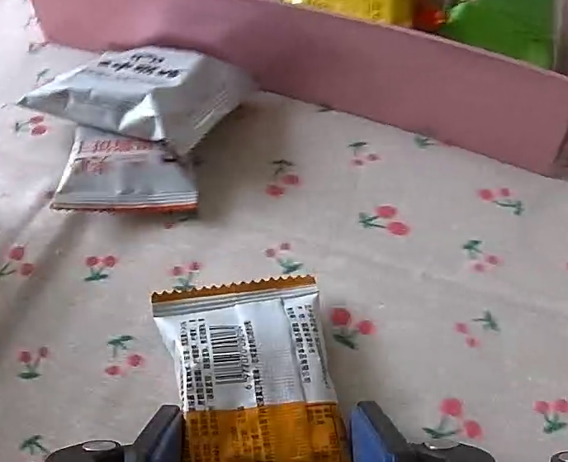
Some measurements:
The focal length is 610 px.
Prompt: How far away does the barcode at <231, 353> sit from the point where this was shot in metres?
Response: 0.164 metres

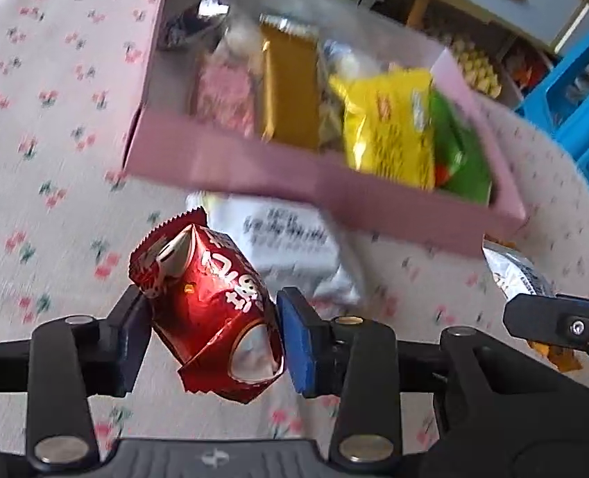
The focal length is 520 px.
Prompt: How far away does the spot at <5, 240> sit from the point where this was shot in metres?
Response: 0.198 metres

